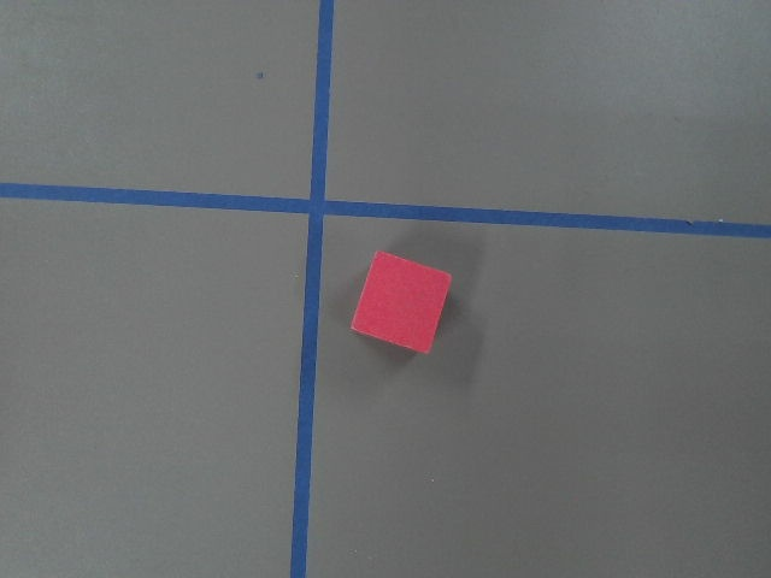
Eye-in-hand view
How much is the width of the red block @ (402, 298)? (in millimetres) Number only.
50
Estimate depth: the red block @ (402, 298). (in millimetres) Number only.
337
